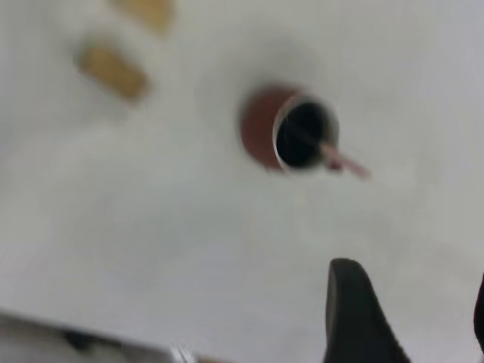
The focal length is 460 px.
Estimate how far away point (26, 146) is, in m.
0.47
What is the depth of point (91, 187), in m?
0.51
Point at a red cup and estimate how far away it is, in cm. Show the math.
Position in the image: (276, 106)
Endpoints: (240, 128), (337, 128)
Apparent size = 337 - 240 = 97 px
Real size: about 11.3 cm
Distance = focal length * real size / apparent size = 460 * 11.3 / 97 = 53.6 cm
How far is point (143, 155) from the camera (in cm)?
52.2
